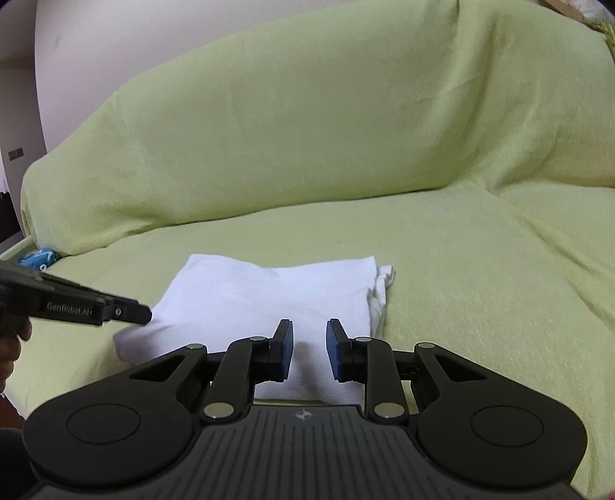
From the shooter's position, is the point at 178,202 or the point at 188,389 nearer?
the point at 188,389

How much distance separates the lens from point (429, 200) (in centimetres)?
49.5

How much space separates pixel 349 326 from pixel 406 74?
0.489 meters

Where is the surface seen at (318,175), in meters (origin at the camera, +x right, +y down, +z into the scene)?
(0.021, -0.181, 0.569)

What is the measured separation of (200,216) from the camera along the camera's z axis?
26.86 inches

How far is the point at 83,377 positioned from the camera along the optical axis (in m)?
0.222

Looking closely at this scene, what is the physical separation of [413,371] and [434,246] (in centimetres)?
28.3

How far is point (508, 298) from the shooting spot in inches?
8.69

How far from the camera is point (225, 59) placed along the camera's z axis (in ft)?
1.561

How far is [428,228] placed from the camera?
38.9 cm

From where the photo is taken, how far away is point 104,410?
45 millimetres

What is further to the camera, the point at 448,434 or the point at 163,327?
the point at 163,327

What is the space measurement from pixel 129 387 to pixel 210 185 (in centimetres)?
63.4

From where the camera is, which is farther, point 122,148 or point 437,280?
point 122,148

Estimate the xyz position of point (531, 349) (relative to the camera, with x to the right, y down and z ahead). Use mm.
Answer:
(175, 67, 164)

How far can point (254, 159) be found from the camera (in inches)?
22.55

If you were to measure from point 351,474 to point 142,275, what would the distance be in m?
0.515

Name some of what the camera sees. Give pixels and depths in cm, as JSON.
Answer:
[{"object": "folded white cloth", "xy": [269, 300], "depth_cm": 25.5}]
